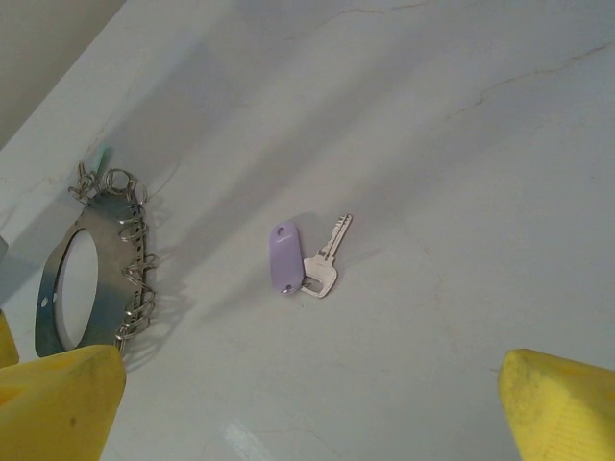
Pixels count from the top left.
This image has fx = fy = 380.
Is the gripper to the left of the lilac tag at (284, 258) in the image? No.
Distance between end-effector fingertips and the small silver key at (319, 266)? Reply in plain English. The fingertips are 12.5 centimetres from the small silver key at (319, 266).
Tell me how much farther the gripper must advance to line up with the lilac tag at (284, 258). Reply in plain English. Still 12.7 centimetres.
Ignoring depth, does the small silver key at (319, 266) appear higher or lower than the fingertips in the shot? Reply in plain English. In the shot, the small silver key at (319, 266) appears higher than the fingertips.
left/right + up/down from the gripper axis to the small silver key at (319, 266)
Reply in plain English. To center the small silver key at (319, 266) on the tool axis, the gripper moves 0.5 centimetres to the right and 4.4 centimetres down.
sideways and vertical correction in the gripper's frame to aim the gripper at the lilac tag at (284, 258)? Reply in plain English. The alignment correction needed for the lilac tag at (284, 258) in the gripper frame is 1.5 centimetres to the left and 4.5 centimetres down.
